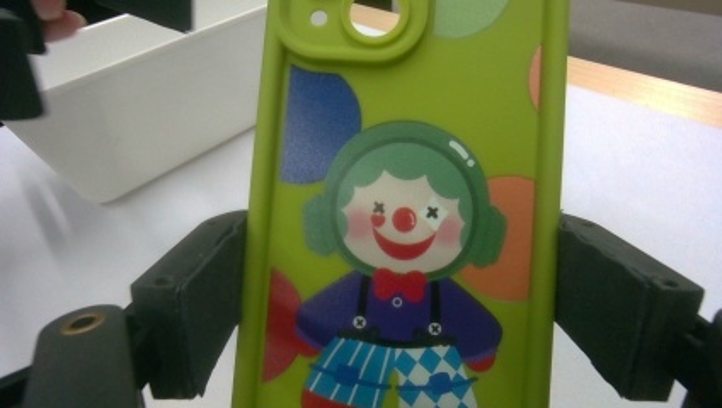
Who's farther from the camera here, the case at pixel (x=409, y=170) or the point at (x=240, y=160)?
Seen from the camera, of the case at pixel (x=409, y=170) and the point at (x=240, y=160) the further one is the point at (x=240, y=160).
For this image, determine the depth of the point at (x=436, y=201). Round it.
The image puts the point at (x=436, y=201) at a depth of 8 centimeters.
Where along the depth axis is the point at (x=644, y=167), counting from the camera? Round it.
The distance between the lens and the point at (x=644, y=167) is 26 centimeters.
